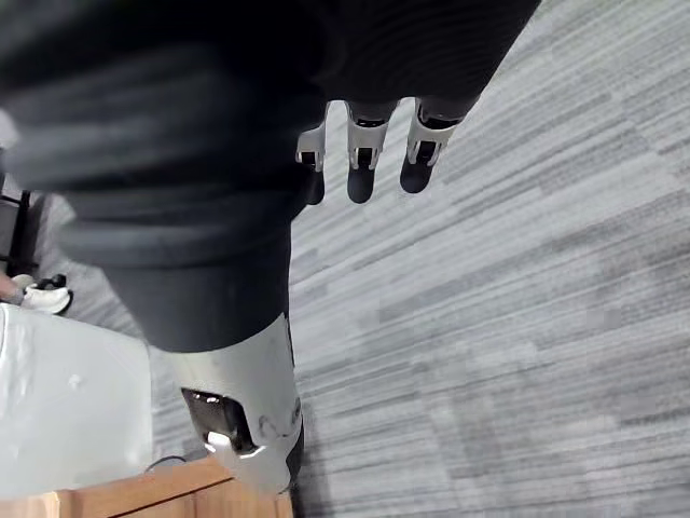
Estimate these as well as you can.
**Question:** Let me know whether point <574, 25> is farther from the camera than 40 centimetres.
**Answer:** Yep

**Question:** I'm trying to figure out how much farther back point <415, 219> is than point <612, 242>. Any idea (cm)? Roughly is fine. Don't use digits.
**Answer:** Twenty-two centimetres

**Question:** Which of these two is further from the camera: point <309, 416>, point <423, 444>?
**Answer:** Point <309, 416>

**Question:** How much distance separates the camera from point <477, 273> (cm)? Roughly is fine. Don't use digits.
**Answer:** Sixty-three centimetres

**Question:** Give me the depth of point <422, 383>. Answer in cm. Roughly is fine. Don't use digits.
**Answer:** Sixty-four centimetres

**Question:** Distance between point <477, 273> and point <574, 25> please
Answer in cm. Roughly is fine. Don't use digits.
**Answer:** Fifty-three centimetres

